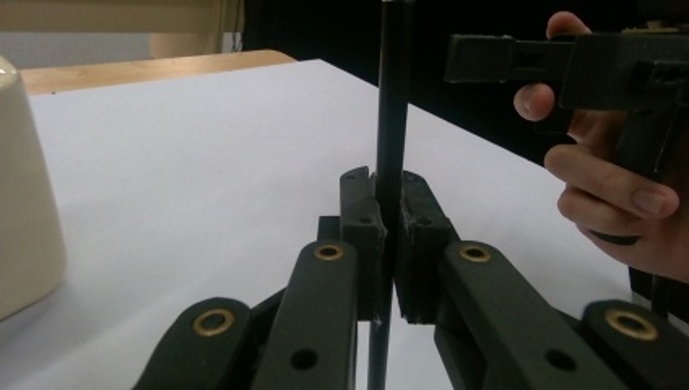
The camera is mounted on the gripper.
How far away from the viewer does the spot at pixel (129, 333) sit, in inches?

That's 7 inches.

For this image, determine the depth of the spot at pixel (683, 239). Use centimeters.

21 centimeters or so.

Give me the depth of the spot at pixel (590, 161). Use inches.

Its depth is about 8 inches.

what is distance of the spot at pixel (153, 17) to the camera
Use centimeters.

152 centimeters, roughly.

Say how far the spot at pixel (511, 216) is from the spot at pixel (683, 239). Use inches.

They're about 6 inches apart.

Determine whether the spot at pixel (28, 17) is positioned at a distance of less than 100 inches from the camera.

yes

